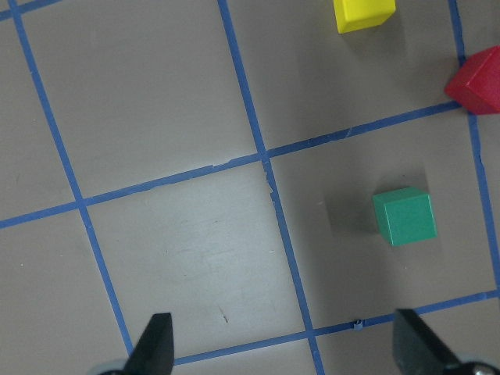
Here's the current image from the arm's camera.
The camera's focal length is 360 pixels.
- pointing at the green block seen at (403, 210): required horizontal and vertical move
(A) left 15 cm, up 1 cm
(B) right 15 cm, up 1 cm
- (B)
- pointing at the red block seen at (474, 87): required horizontal and vertical move
(A) right 21 cm, down 13 cm
(B) left 21 cm, up 13 cm
(C) right 21 cm, up 13 cm
(D) left 21 cm, down 13 cm
- (C)
- pointing at the yellow block seen at (355, 15): required horizontal and vertical move
(A) right 9 cm, down 20 cm
(B) right 9 cm, up 20 cm
(C) left 9 cm, down 20 cm
(D) left 9 cm, up 20 cm
- (B)
- How far forward along the approach axis does the green block seen at (403, 210) sit relative to the gripper's fingertips?
(A) 23 cm
(B) 37 cm
- (A)
- how far is the yellow block seen at (355, 15) in front of gripper along the direction its pointing
(A) 6 cm
(B) 22 cm
(C) 11 cm
- (B)
- What's the z-distance of the red block seen at (474, 87) from the camera?
(A) 77 cm
(B) 36 cm
(C) 166 cm
- (B)
